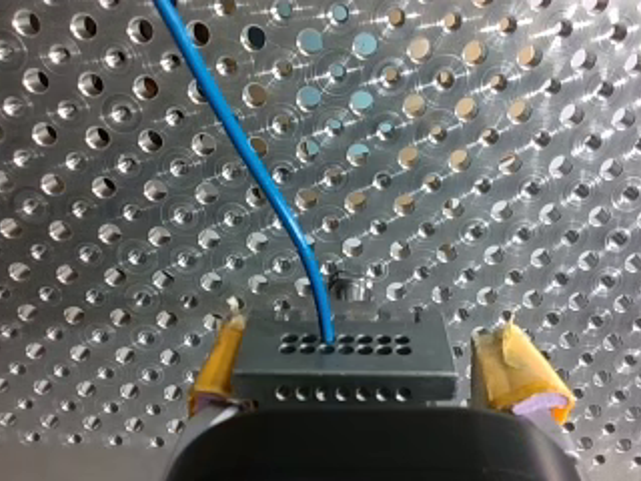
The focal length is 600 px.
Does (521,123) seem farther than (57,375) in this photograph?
No

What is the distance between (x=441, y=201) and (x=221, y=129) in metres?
0.092

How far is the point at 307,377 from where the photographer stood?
0.383 ft

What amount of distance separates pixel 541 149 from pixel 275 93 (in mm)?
106

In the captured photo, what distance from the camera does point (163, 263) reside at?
26.5 cm

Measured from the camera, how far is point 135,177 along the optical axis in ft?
0.818

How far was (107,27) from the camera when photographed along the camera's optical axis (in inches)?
8.93

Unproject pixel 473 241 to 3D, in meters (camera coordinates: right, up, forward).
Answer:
(0.065, 0.000, 0.252)

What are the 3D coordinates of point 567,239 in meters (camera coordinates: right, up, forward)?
(0.105, 0.000, 0.250)

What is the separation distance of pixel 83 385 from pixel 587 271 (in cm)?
23.9

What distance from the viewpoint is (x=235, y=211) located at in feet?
0.841

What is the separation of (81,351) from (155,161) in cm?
10.4

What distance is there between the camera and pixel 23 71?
9.24 inches

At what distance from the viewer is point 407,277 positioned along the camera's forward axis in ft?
0.858

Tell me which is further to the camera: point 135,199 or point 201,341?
point 201,341

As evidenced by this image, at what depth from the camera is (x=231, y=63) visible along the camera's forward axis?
231mm

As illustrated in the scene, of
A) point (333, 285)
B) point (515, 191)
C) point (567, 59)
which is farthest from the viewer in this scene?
point (333, 285)
